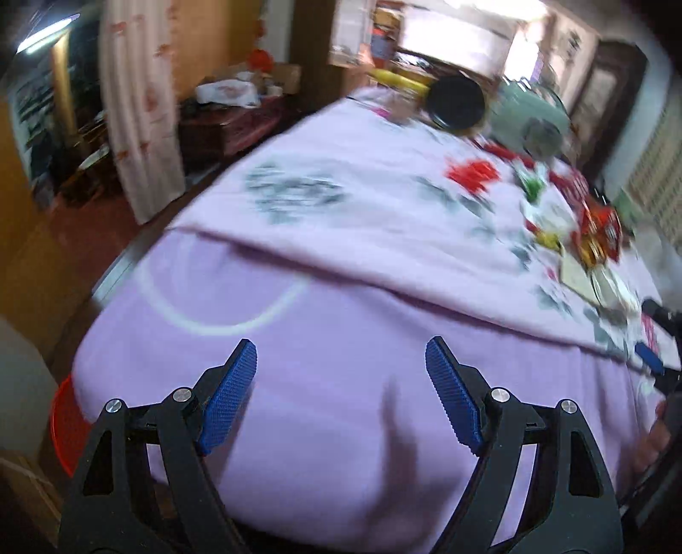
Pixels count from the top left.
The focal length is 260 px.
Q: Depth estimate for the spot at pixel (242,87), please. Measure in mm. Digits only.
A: 1309
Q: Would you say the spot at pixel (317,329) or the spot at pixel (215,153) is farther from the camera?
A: spot at pixel (215,153)
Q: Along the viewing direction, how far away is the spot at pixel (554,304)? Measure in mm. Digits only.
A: 203
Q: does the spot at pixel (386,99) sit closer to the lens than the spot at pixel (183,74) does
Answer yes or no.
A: Yes
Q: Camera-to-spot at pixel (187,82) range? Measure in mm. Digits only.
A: 1175
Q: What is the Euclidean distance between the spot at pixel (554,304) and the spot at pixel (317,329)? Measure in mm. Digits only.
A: 237
